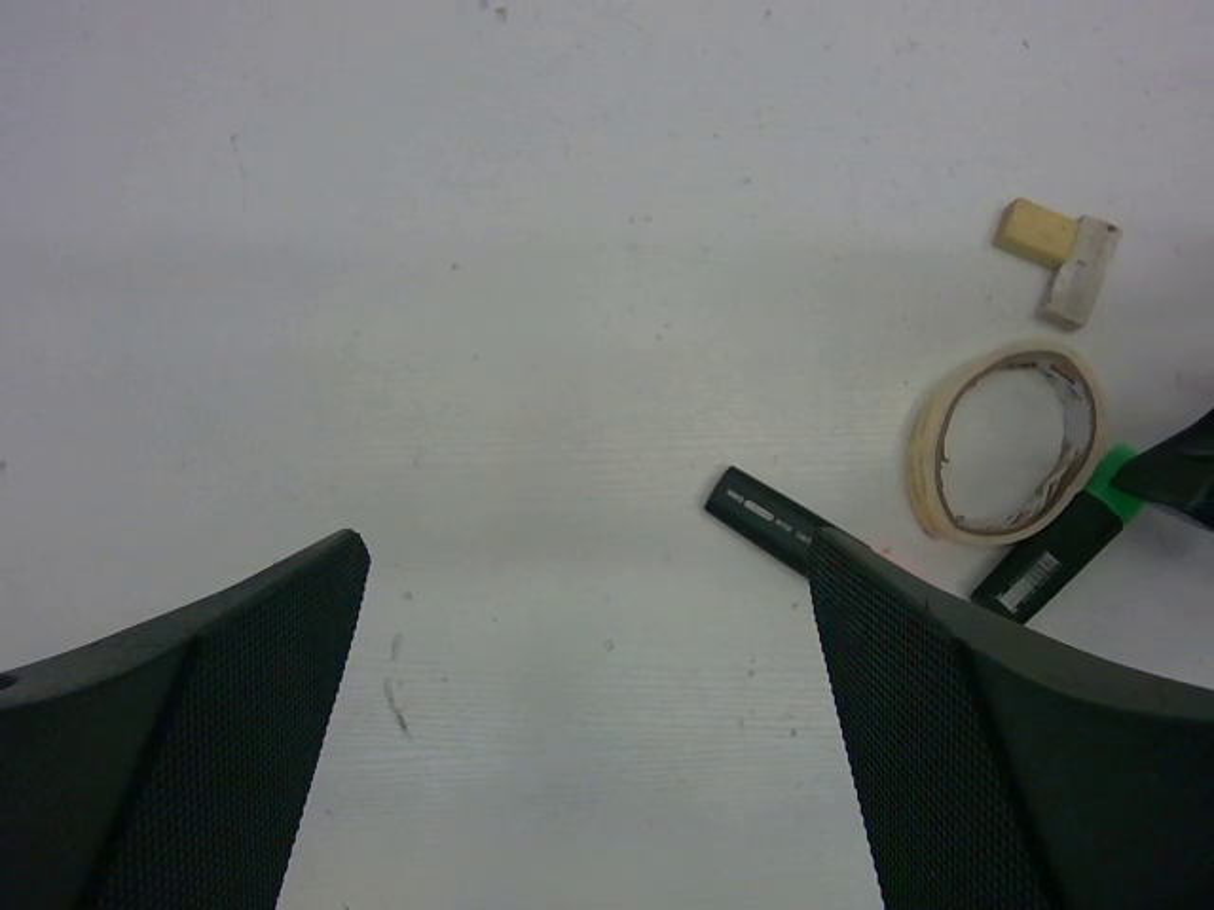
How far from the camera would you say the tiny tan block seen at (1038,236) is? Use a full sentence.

The camera sees the tiny tan block seen at (1038,236) at a depth of 13.8 inches.

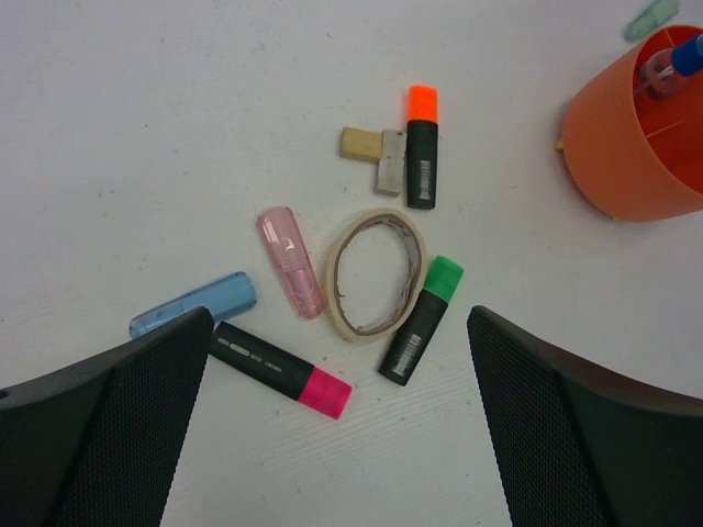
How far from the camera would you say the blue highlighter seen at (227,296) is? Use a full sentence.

The camera sees the blue highlighter seen at (227,296) at a depth of 11.6 inches.

